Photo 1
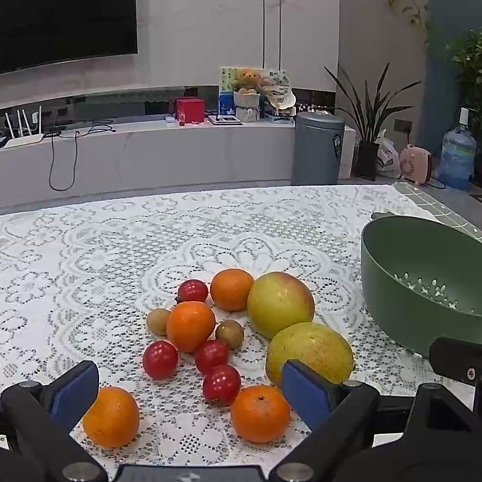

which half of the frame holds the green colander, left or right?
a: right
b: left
a

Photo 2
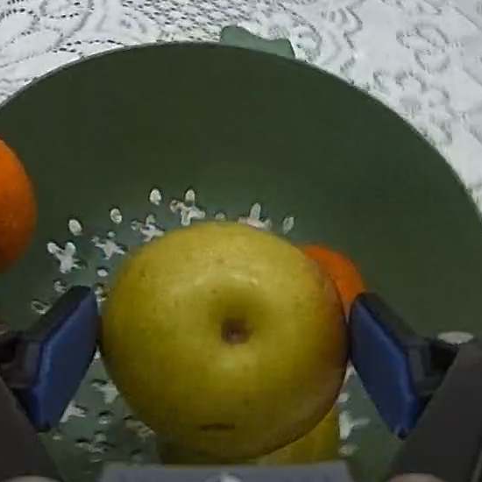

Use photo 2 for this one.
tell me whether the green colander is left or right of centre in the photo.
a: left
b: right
a

